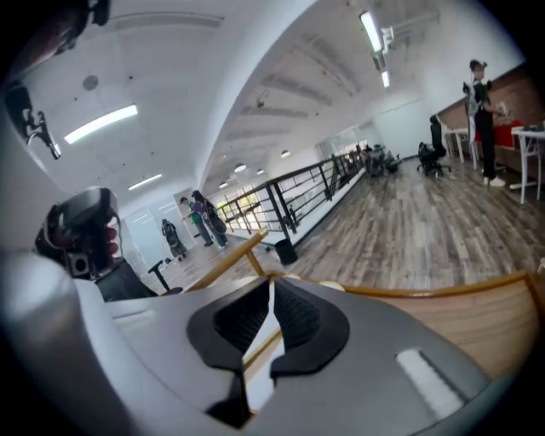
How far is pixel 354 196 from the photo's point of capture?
265.0 centimetres

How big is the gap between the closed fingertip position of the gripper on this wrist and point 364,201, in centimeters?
269.5

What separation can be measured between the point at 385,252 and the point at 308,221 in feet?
4.48

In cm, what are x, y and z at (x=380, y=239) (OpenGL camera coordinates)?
(111.3, -28.7, -111.3)

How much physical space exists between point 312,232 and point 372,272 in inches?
46.90

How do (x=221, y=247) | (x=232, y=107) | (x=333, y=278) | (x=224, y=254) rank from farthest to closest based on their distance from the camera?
(x=221, y=247), (x=224, y=254), (x=232, y=107), (x=333, y=278)

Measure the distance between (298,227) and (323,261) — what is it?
3.028 ft

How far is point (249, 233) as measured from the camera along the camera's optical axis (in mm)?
2991

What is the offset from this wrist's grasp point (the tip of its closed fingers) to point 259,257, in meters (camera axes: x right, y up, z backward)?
(-0.220, -0.656, -1.845)

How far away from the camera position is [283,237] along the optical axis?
2.00 meters

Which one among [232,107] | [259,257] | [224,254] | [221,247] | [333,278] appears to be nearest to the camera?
[333,278]

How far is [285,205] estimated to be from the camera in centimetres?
185.5

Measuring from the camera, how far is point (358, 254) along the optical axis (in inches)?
43.65

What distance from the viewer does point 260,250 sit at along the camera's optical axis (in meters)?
2.18

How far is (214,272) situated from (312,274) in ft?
3.62

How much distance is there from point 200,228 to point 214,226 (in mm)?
1504

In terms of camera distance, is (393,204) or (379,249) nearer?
(379,249)

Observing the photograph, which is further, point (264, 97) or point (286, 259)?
point (264, 97)

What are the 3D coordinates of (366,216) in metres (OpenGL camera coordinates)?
(1.356, -0.064, -1.652)

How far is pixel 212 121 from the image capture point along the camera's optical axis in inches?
75.37

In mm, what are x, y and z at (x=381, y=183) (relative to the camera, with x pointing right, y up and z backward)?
(2663, 717, -2628)

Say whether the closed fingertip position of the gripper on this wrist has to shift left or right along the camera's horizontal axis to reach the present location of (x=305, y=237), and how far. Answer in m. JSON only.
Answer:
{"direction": "right", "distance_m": 0.483}

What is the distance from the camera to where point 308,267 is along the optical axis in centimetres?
127.5

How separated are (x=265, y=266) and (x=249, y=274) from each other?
0.767 ft

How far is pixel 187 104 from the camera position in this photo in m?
2.11

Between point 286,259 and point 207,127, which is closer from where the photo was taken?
point 286,259

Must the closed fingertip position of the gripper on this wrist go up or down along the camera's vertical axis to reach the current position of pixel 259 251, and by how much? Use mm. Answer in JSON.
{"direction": "down", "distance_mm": 624}
